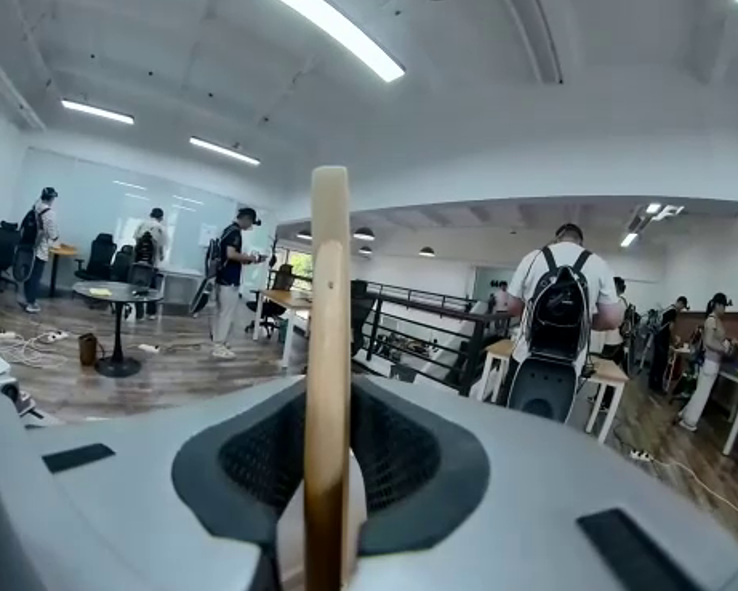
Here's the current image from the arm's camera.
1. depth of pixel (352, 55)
Roughly 2.23 m.
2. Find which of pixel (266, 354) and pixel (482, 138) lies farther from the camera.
Pixel (266, 354).
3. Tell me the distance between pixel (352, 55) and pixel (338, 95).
Roughly 0.89 m.
